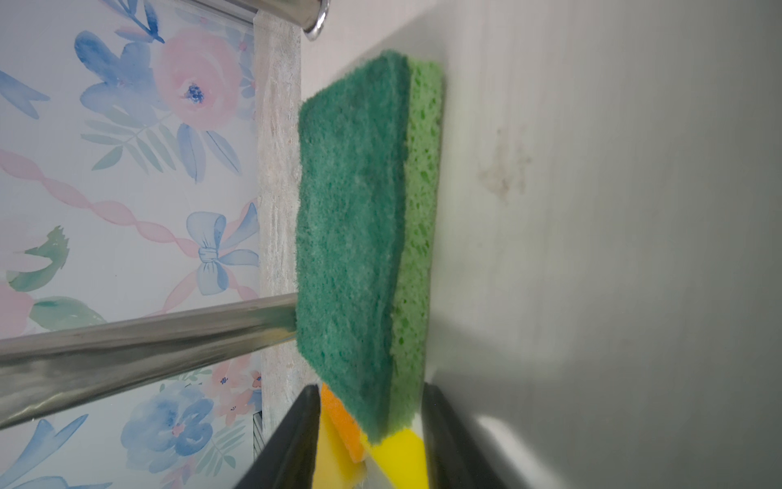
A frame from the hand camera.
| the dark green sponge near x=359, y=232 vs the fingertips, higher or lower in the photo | higher |
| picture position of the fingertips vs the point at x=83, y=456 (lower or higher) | higher |
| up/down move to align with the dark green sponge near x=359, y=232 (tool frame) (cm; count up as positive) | 5 |
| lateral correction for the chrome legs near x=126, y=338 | left |
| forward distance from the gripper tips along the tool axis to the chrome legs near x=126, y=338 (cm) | 2 |
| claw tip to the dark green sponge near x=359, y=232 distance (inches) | 2 |
